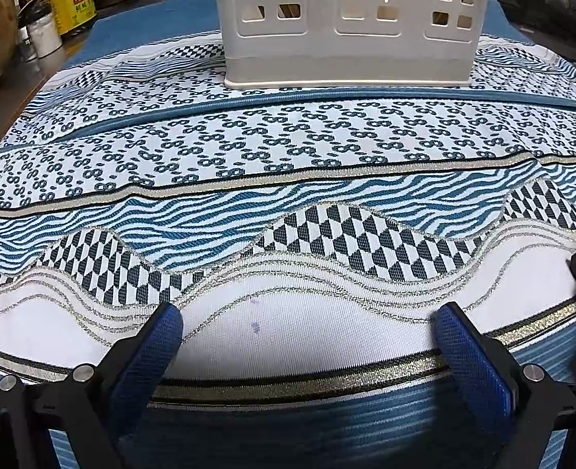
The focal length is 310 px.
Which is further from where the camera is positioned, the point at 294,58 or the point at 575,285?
the point at 294,58

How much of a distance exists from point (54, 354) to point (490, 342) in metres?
0.172

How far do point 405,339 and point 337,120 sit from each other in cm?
13.2

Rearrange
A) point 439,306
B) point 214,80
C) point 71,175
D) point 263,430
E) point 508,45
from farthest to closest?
point 508,45 > point 214,80 > point 71,175 > point 439,306 > point 263,430

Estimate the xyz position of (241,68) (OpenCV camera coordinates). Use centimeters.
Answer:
(-3.2, -10.9, 18.8)

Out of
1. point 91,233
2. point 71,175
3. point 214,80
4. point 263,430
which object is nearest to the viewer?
point 263,430

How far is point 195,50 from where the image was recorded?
10.05 inches

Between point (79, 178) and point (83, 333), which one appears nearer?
point (83, 333)

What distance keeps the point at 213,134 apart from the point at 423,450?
189 millimetres

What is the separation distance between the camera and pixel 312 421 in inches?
3.73

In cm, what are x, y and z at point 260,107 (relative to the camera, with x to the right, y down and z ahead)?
(-1.8, -8.2, 19.2)

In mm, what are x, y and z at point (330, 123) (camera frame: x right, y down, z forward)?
(25, -66, 179)

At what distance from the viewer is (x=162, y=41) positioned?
0.283 meters

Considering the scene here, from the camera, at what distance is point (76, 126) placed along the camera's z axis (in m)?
0.191

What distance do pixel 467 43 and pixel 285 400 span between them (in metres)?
0.245

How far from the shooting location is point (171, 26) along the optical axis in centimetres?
30.9

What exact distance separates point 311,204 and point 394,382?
85 mm

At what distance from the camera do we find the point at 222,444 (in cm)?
9.1

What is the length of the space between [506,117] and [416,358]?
19.4cm

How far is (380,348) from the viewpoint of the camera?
10.8cm

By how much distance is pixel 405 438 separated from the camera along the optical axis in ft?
0.289

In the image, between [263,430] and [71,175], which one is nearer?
[263,430]

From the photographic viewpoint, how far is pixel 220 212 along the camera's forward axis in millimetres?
145
